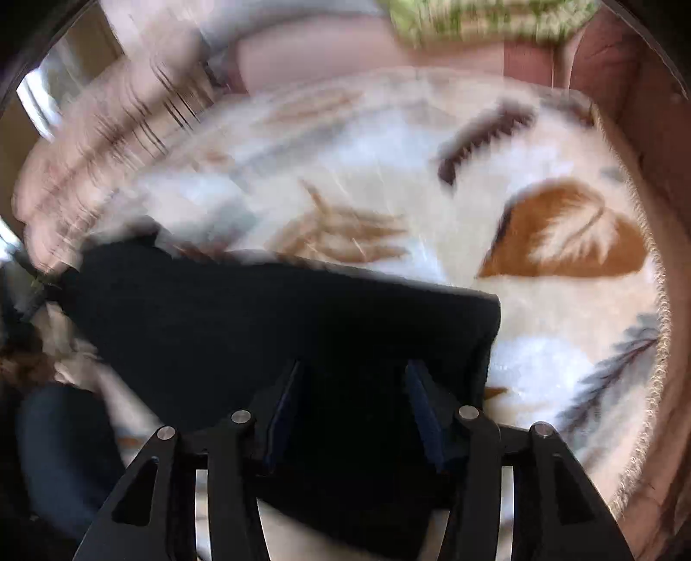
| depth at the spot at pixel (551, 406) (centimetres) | 9.4 |
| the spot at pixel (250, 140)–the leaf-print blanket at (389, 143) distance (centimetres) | 24.0 |
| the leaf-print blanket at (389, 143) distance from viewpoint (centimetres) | 20.7 |
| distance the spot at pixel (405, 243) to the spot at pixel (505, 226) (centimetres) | 7.3 |
